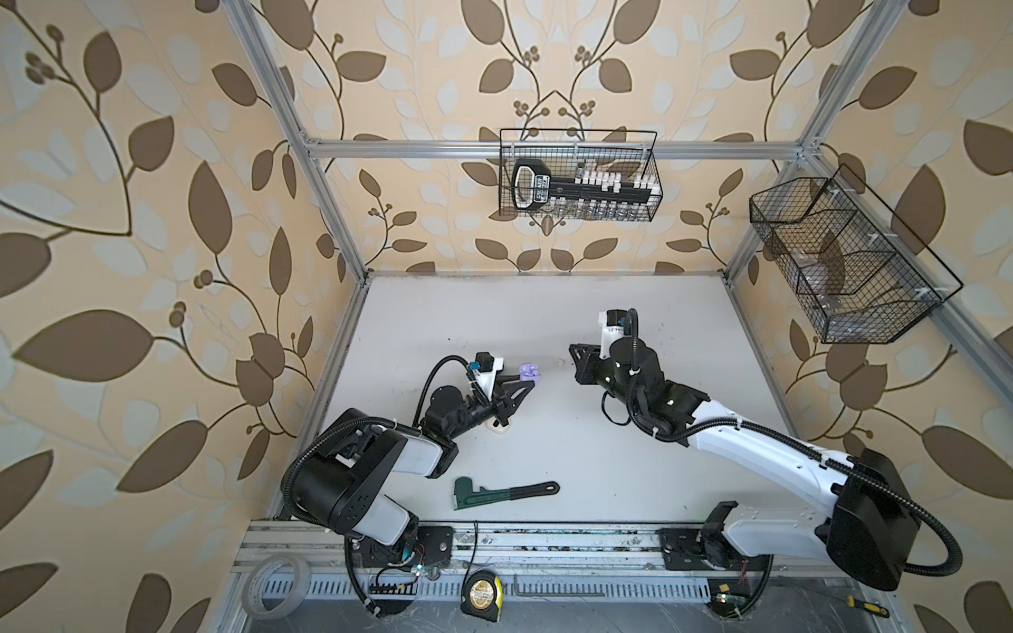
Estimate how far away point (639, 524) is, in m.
0.78
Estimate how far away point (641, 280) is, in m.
1.22
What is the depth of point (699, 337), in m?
1.07
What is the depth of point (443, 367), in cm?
78.7
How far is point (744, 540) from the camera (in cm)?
60.4
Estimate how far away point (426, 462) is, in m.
0.64
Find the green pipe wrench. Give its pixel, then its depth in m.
(463, 497), 0.800 m
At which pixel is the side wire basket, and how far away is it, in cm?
(828, 248), 82.7 cm
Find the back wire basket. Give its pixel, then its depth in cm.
(575, 175), 82.6 cm
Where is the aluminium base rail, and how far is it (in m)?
(522, 563), 0.739 m
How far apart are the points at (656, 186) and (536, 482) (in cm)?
68.7
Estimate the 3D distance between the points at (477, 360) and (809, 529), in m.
0.55
